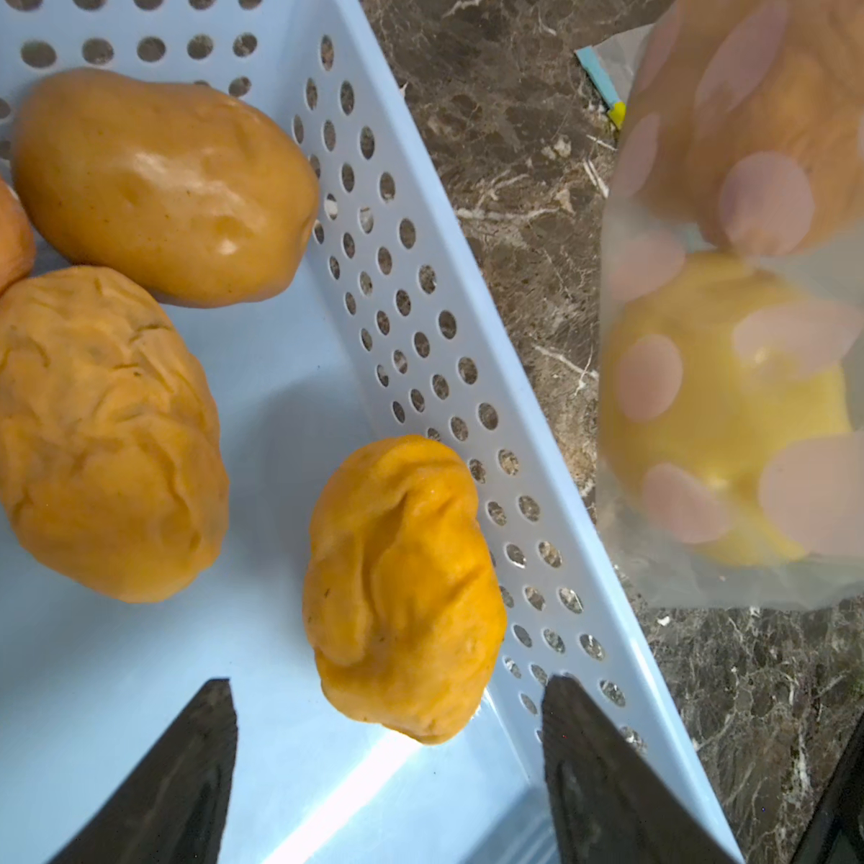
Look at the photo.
How far is it, along the gripper's heading, from the fingertips to the wrinkled potato near (402, 590) in centimeters? Looks like 4.0 centimetres.
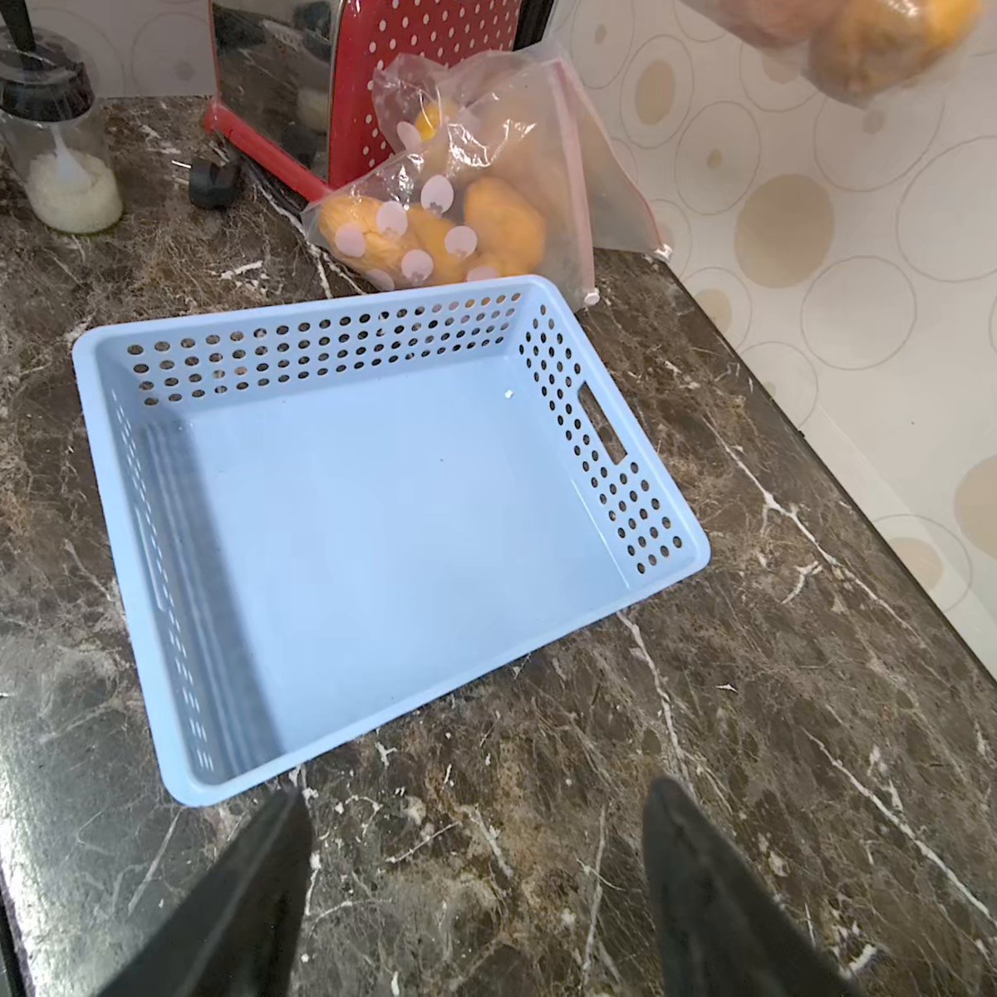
How far is it, along the gripper's heading, from the fingertips to the blue basket near (316, 313) in centimeters? Looks like 32.5 centimetres.
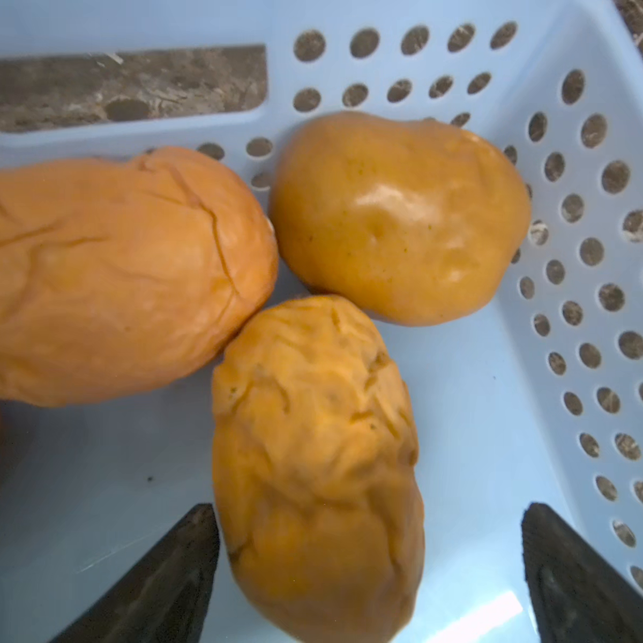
How far is it, along the gripper's heading, from the fingertips to the blue basket near (640, 333) in centimeters? Looks like 2.7 centimetres.
